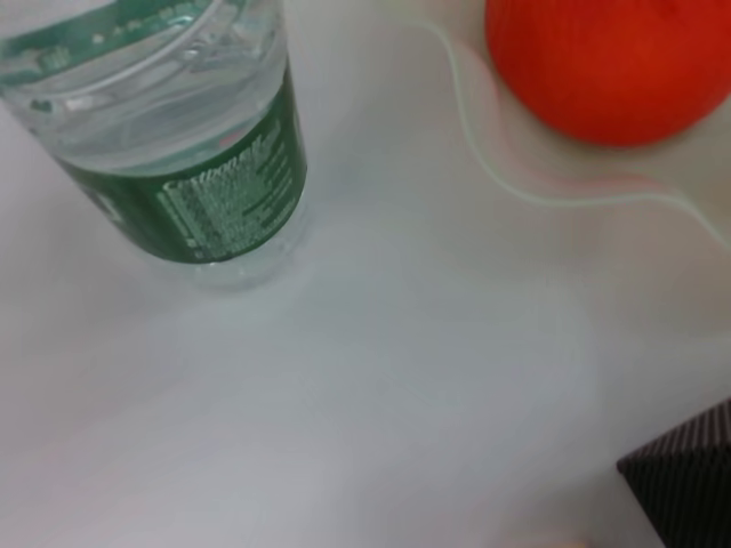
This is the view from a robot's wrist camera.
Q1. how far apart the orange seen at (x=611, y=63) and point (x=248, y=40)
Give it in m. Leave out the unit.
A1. 0.115

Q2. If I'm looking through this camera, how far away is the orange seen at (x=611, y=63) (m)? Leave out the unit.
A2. 0.201

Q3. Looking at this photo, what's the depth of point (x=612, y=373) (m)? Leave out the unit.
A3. 0.216

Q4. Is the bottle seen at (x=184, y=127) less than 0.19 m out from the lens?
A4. yes

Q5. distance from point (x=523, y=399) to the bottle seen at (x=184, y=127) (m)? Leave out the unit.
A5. 0.131

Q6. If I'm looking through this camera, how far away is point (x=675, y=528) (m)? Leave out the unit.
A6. 0.185

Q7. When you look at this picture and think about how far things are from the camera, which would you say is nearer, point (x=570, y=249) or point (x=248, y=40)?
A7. point (x=248, y=40)

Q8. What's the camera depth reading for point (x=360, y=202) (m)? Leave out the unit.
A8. 0.233

